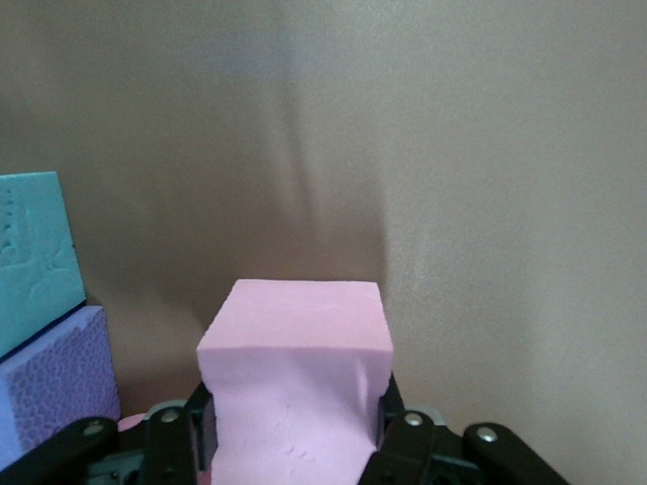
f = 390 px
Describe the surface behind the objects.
A plain, slightly shiny beige-grey surface
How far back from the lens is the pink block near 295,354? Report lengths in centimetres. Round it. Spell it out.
twelve centimetres
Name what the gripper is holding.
A pink foam-like block
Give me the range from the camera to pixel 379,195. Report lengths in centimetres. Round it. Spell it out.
seventeen centimetres
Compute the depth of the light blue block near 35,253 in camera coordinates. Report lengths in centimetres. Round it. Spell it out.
fifteen centimetres
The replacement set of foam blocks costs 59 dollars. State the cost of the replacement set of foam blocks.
The replacement set costs 59 dollars.
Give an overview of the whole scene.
A black gripper holds a pink foam-like block at the bottom of the view. At the left edge, a teal block sits above a purple block with a bumpy texture. Behind them is a plain beige-grey surface with soft shadows.
